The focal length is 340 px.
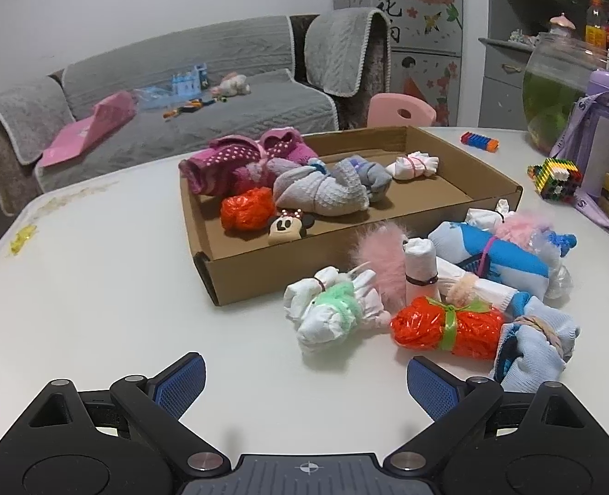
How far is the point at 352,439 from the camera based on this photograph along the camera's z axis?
0.567 ft

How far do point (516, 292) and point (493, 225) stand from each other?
84 millimetres

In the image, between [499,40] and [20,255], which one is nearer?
[20,255]

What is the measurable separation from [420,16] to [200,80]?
102.9 centimetres

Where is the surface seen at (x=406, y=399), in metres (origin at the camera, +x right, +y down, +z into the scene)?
(0.063, 0.092, 0.191)

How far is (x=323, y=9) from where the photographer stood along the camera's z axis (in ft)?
5.14

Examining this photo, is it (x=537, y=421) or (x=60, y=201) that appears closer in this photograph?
(x=537, y=421)

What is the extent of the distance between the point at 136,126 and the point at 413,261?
1267 millimetres

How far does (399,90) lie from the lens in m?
1.43

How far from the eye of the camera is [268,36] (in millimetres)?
1472

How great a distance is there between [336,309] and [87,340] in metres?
0.21

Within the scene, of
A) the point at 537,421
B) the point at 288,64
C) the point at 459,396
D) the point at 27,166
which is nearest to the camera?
the point at 537,421

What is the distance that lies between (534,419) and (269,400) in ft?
0.55

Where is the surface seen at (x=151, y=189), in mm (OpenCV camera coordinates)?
(-224, -89, 473)

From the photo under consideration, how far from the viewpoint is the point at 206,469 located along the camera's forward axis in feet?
0.18

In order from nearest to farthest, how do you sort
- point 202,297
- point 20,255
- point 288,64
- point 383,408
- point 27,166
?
point 383,408
point 202,297
point 20,255
point 27,166
point 288,64

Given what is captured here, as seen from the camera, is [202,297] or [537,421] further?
[202,297]

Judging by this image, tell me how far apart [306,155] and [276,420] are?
28.3cm

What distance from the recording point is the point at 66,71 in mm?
1276

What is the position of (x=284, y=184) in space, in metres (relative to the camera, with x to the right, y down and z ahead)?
(-0.021, -0.065, 0.353)

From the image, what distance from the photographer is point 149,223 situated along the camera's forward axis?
390mm

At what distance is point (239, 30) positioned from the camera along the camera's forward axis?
1432 millimetres

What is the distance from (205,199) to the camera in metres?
0.40
